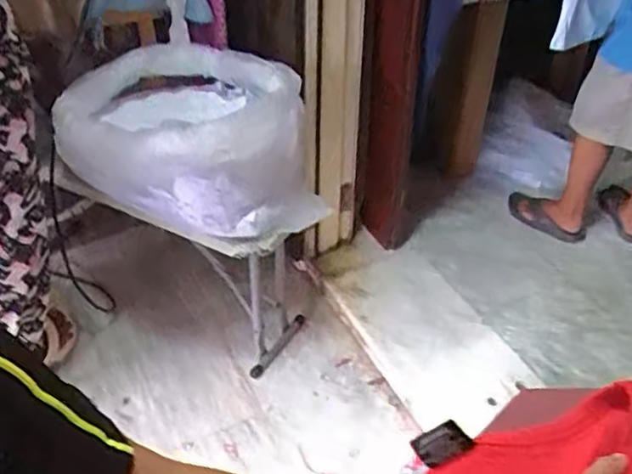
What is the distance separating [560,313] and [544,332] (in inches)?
2.64

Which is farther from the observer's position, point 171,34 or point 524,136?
point 524,136

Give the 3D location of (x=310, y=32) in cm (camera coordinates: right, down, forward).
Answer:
(-1.1, -42.5, 137.6)

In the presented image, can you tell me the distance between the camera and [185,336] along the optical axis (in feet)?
5.780

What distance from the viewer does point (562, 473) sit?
48.7 cm

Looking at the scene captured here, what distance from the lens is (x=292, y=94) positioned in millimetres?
1407

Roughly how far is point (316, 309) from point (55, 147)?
2.420ft

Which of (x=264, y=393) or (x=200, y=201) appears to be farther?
(x=264, y=393)

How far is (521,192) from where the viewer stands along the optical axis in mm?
2282

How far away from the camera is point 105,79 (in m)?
1.493

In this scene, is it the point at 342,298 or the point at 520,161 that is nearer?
the point at 342,298

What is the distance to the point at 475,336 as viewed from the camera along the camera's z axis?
5.255 feet

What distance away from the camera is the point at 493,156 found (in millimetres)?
2145

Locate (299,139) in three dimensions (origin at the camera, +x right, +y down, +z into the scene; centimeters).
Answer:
(-3.7, -21.7, 147.9)

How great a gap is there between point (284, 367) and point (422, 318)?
0.373 m

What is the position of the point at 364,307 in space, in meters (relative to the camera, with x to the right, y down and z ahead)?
(0.125, 0.179, 1.692)

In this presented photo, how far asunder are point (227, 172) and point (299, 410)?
601 mm

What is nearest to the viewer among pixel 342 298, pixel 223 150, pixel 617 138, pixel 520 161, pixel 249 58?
pixel 223 150

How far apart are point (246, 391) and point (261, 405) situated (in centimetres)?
4.9

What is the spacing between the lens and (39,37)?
1.371 m

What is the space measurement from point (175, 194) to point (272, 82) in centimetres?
32.6

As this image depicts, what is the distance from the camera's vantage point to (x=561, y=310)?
167.5 centimetres

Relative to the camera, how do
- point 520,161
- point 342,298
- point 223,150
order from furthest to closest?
1. point 520,161
2. point 342,298
3. point 223,150
